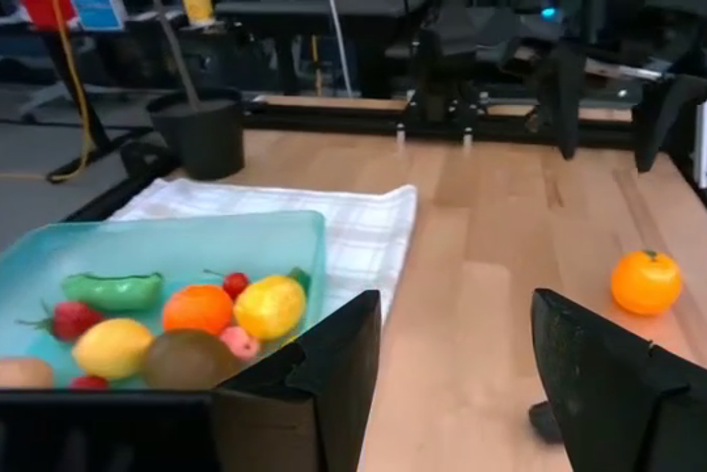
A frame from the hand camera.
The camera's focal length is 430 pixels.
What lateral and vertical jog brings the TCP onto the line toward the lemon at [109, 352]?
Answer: Left by 223 mm / down by 119 mm
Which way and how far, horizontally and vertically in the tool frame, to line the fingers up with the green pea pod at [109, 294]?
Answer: Left by 267 mm / down by 109 mm
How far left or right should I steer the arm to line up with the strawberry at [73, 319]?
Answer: Left by 280 mm
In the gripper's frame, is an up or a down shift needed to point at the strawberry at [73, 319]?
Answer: Down
